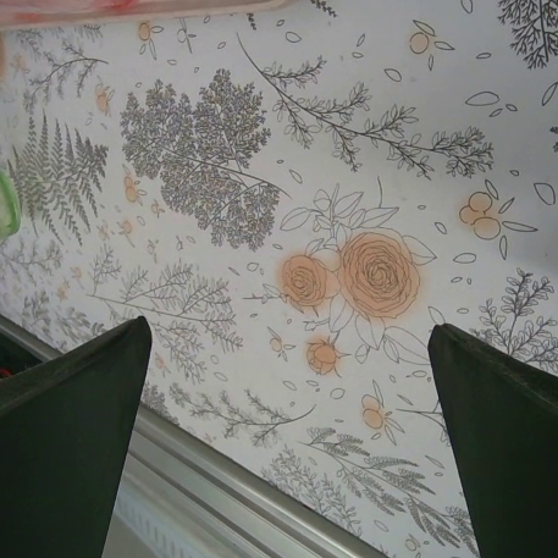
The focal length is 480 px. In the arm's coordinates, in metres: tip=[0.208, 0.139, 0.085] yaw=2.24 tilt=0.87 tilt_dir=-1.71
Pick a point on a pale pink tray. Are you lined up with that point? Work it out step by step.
Pale pink tray: at (167, 0)
Where the gripper would land if lowered vertically: (399, 279)
Error right in the image ≈ -0.127 m
Error up in the image ≈ 0.123 m
Image right, in the arm's axes = (cos(yaw), sin(yaw)) = (cos(2.24), sin(2.24)) = (-0.620, 0.784)
Image up, in the arm's axes = (-sin(yaw), cos(yaw)) = (-0.784, -0.620)
Move = error right × image right + error up × image up = -0.127 × (-0.620, 0.784) + 0.123 × (-0.784, -0.620) = (-0.018, -0.176) m
Goal = tip + move = (0.208, 0.139) + (-0.018, -0.176) = (0.190, -0.037) m
Distance to move = √((-0.018)² + (-0.176)²) = 0.177 m
Lined up (within 0.02 m)? 0.177 ≥ 0.02, so no
